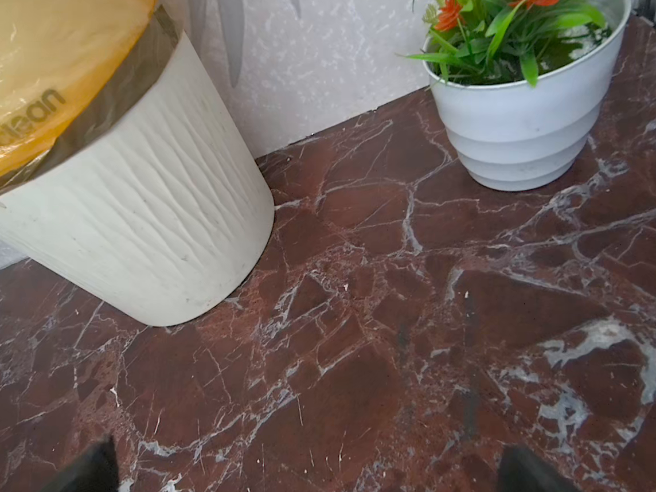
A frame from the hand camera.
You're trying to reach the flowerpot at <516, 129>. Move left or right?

It's right for the flowerpot at <516, 129>.

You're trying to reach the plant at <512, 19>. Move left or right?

It's right for the plant at <512, 19>.

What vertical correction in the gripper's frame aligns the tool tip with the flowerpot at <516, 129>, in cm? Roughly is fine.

Go 3 cm up.

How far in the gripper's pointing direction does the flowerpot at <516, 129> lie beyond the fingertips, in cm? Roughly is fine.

The flowerpot at <516, 129>: 21 cm.

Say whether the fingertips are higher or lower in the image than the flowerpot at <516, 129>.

The fingertips are lower in the image.

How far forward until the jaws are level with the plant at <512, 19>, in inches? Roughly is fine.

Approximately 8 in.

